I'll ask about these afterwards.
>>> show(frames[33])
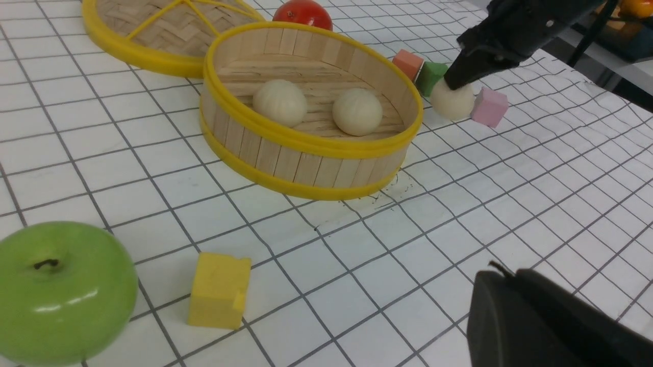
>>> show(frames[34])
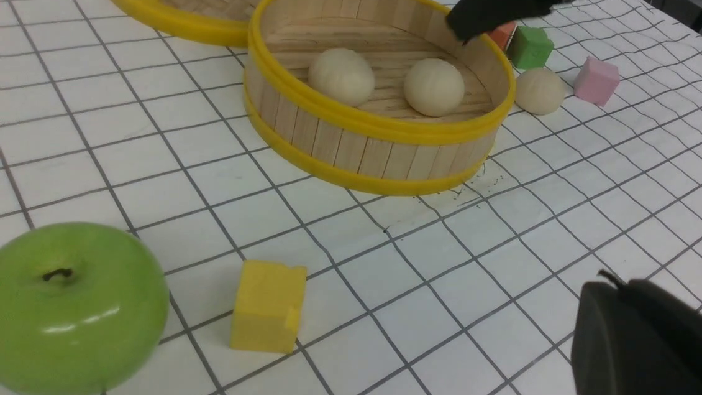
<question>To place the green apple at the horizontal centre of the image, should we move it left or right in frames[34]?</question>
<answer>right</answer>
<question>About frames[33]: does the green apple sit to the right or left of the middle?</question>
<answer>left</answer>
